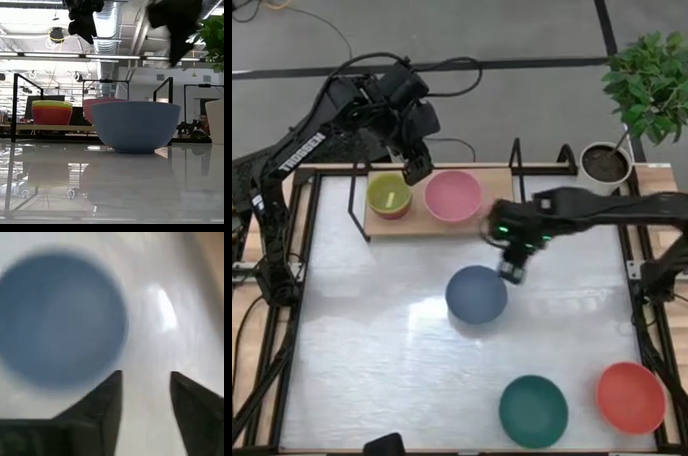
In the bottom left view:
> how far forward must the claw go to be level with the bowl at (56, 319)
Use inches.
7.1 inches.
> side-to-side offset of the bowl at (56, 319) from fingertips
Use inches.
4.3 inches to the left.
